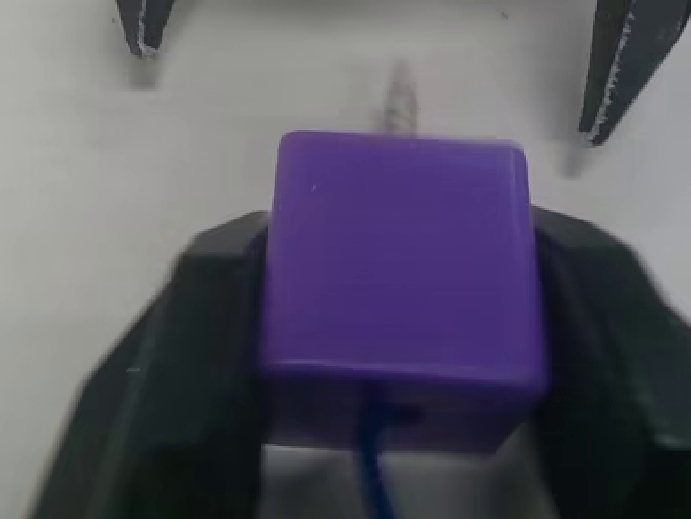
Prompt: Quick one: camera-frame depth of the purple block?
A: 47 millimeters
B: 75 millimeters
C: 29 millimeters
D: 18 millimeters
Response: B: 75 millimeters

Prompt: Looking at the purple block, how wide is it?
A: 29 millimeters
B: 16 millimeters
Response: A: 29 millimeters

